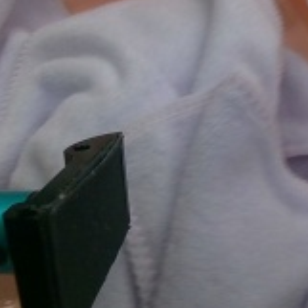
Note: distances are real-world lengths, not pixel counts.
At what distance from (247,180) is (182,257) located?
0.109 ft

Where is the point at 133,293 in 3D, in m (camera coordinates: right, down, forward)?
(-0.006, 0.043, 0.135)

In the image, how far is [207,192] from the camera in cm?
13.2

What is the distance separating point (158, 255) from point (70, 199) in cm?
6.7

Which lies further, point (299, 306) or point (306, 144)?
point (306, 144)

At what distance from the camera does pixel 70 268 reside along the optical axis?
7.4cm

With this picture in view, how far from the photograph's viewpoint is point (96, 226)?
8.4 cm

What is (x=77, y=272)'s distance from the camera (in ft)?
0.252

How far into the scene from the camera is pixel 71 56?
185 mm

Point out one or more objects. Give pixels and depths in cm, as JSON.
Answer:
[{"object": "towel", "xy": [234, 196], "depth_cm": 13.3}]

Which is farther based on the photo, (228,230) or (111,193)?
(228,230)

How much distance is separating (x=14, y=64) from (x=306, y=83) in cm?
13.8

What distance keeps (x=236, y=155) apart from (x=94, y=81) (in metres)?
0.068

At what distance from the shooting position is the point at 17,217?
69 mm

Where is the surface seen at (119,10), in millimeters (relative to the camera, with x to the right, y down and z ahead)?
(-15, -65, 191)

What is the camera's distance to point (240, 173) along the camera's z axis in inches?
5.38

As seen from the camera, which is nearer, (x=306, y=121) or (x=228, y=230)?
(x=228, y=230)

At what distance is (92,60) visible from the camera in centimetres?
17.7
